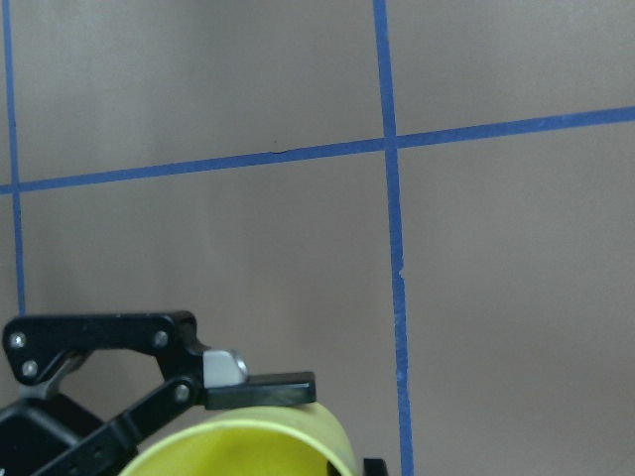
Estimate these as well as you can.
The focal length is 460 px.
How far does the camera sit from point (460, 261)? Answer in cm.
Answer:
35.0 centimetres
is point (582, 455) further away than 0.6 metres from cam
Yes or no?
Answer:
no
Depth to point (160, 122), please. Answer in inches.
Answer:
16.8 inches
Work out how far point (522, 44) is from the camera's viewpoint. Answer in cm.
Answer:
33.4 centimetres
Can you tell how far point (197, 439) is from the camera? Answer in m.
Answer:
0.189 metres
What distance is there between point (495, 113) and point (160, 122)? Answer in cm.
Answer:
29.3 centimetres
